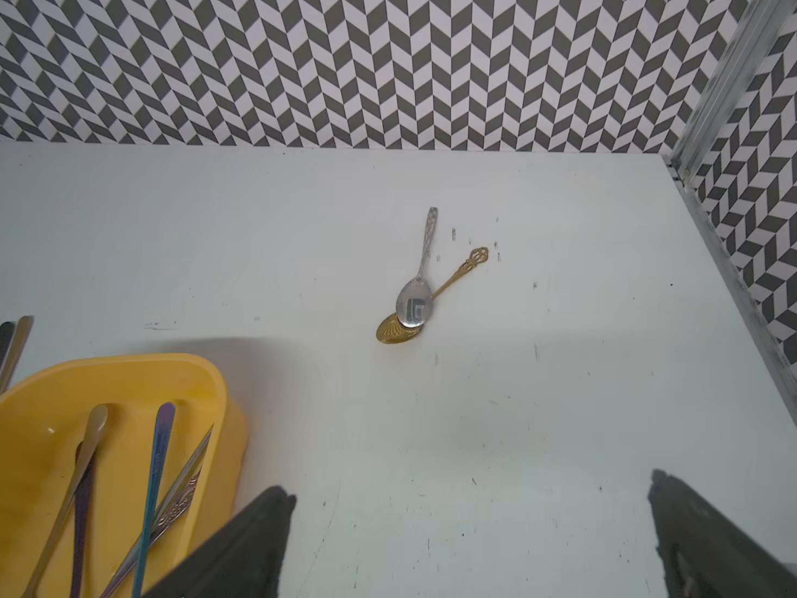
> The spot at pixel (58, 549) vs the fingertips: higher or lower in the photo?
In the photo, the spot at pixel (58, 549) appears lower than the fingertips.
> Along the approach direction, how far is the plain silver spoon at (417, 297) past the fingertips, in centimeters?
27.8 centimeters from the fingertips.
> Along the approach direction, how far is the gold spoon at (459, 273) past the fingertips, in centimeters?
31.2 centimeters from the fingertips.
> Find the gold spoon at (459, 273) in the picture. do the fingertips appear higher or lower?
In the picture, the fingertips appear lower than the gold spoon at (459, 273).
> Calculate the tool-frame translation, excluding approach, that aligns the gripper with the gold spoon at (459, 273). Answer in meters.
To center the gold spoon at (459, 273) on the tool axis, the gripper moves 0.012 meters to the right and 0.084 meters down.
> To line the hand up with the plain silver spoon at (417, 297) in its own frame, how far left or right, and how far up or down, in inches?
Go 1.3 inches to the left and 3.7 inches down.
